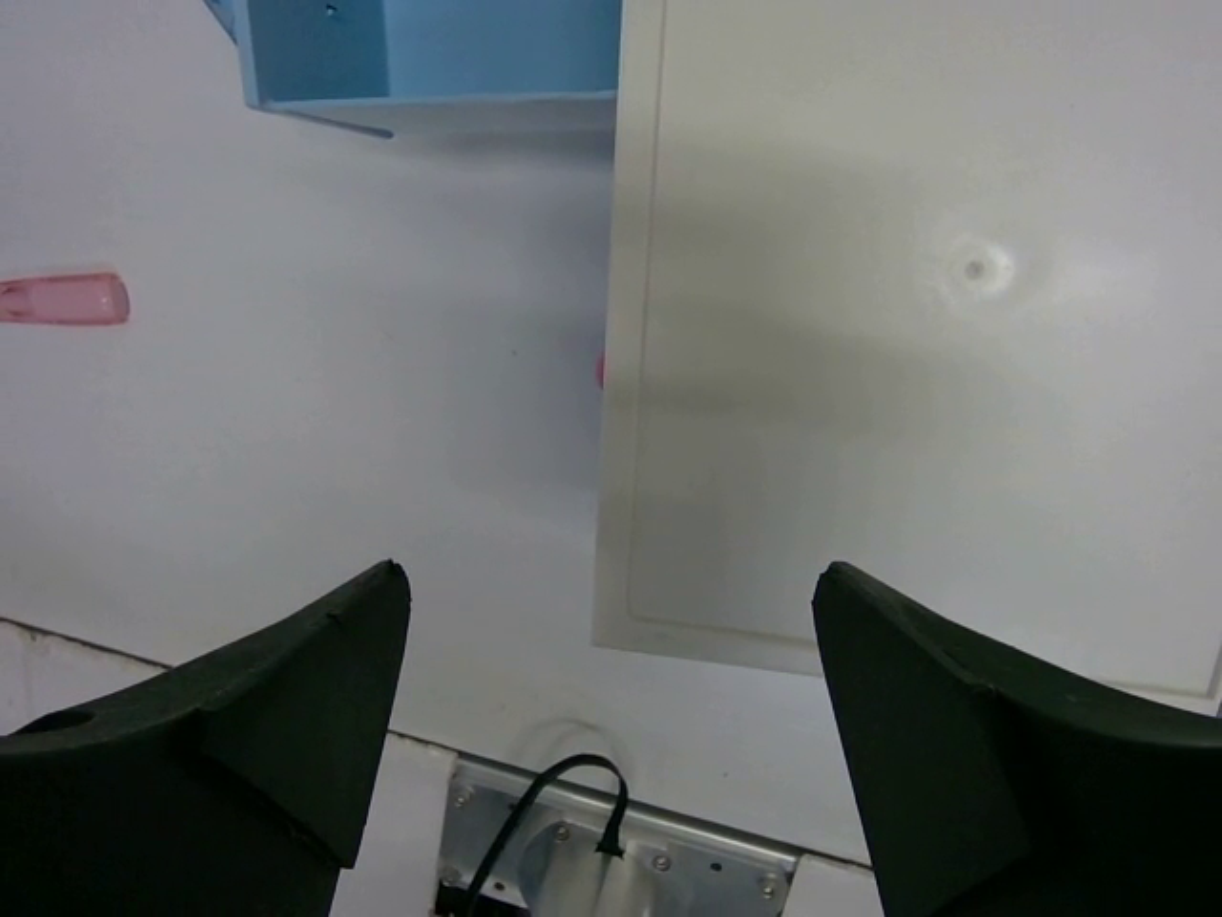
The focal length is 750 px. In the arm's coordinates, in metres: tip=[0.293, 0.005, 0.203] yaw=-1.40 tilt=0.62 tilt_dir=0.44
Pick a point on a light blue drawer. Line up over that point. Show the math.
Light blue drawer: at (388, 65)
Going straight down, the gripper lands at: (656, 487)
Gap right in the image ≈ -0.107 m
Gap up in the image ≈ 0.130 m
Image right, in the arm's axes = (cos(yaw), sin(yaw)) = (cos(-1.40), sin(-1.40)) = (0.170, -0.985)
Image up, in the arm's axes = (-sin(yaw), cos(yaw)) = (0.985, 0.170)
Move = gap right · image right + gap up · image up = -0.107 · (0.170, -0.985) + 0.130 · (0.985, 0.170) = (0.110, 0.127) m
Target = tip + move = (0.293, 0.005) + (0.110, 0.127) = (0.403, 0.132) m
Distance to move = √(0.110² + 0.127²) = 0.168 m
Lined up before the move (within 0.02 m)? 0.168 ≥ 0.02, so no
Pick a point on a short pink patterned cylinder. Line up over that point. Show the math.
Short pink patterned cylinder: at (73, 297)
Going straight down, the gripper lands at: (656, 487)
Gap right in the image ≈ -0.330 m
Gap up in the image ≈ 0.048 m
Image right, in the arm's axes = (cos(yaw), sin(yaw)) = (cos(-1.40), sin(-1.40)) = (0.170, -0.985)
Image up, in the arm's axes = (-sin(yaw), cos(yaw)) = (0.985, 0.170)
Move = gap right · image right + gap up · image up = -0.330 · (0.170, -0.985) + 0.048 · (0.985, 0.170) = (-0.009, 0.333) m
Target = tip + move = (0.293, 0.005) + (-0.009, 0.333) = (0.284, 0.338) m
Distance to move = √((-0.009)² + 0.333²) = 0.333 m
Lined up before the move (within 0.02 m)? 0.333 ≥ 0.02, so no
